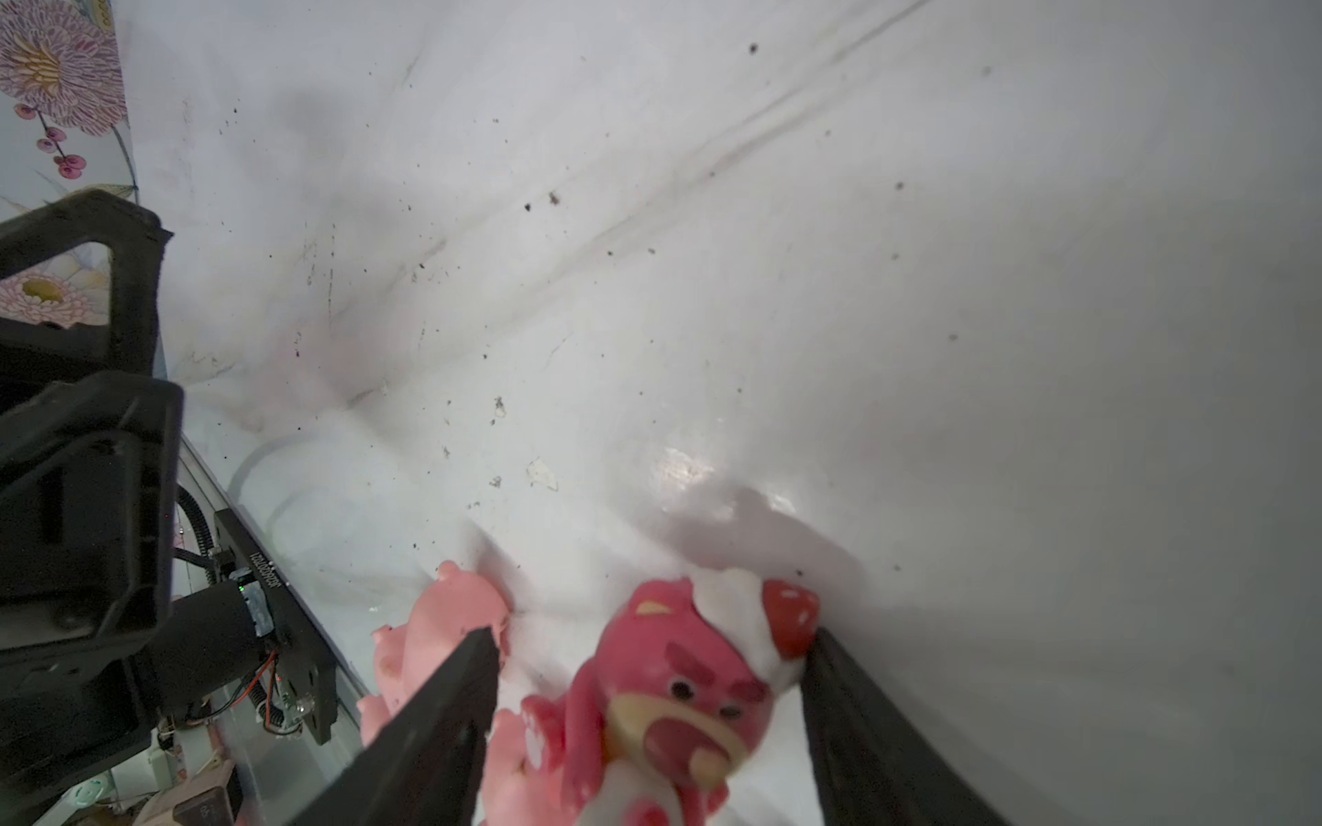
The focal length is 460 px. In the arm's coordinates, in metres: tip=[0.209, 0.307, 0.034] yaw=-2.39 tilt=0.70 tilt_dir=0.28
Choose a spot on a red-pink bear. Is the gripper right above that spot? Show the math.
Red-pink bear: pixel (673, 686)
Spot straight below the gripper: (639, 654)
Gap right in the picture ≈ 0.012 m
Gap up in the picture ≈ 0.003 m
Picture right, in the arm's axes = (cos(yaw), sin(yaw)) = (cos(-2.39), sin(-2.39)) = (-0.731, -0.683)
Picture up, in the arm's axes = (-sin(yaw), cos(yaw)) = (0.683, -0.731)
Move = gap right × picture right + gap up × picture up = 0.012 × (-0.731, -0.683) + 0.003 × (0.683, -0.731) = (-0.007, -0.010) m
New position = tip + move = (0.209, 0.307) + (-0.007, -0.010) = (0.202, 0.297) m
Length of the move = √((-0.007)² + (-0.010)²) = 0.012 m
Lined up (within 0.02 m)? 0.012 < 0.02, so yes
